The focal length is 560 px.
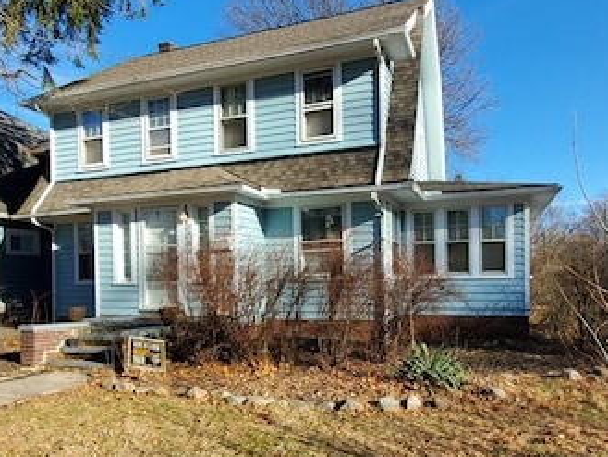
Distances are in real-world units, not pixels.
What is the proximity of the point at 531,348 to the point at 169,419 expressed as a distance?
7.34 meters

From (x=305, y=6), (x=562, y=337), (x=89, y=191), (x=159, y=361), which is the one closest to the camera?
(x=159, y=361)

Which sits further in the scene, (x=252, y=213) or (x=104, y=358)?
(x=252, y=213)

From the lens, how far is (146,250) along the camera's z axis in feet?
42.7

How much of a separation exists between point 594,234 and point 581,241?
41 cm

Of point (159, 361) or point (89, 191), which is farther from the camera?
point (89, 191)

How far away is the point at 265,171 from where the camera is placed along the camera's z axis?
13.2 metres

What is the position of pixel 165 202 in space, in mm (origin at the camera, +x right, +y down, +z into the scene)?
(-3073, -517, 12638)

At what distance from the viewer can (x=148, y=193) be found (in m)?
12.5

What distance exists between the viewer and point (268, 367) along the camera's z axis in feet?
27.8

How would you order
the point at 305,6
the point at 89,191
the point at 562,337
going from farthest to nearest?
the point at 305,6, the point at 89,191, the point at 562,337

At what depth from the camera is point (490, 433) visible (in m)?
5.40

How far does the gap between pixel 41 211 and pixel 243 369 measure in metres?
9.18

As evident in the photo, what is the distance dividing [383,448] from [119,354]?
6.12 m

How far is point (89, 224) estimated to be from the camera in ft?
49.8

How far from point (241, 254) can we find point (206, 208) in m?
3.64

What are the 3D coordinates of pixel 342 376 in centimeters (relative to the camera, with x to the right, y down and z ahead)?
(57, 218, 802)

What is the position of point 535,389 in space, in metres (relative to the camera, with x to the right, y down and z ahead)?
(3.07, 2.15, 7.23)

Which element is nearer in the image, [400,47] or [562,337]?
[562,337]

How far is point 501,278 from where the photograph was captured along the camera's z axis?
1219 cm

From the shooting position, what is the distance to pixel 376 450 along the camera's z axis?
501cm

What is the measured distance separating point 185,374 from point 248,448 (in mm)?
3698

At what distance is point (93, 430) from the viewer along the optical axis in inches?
232
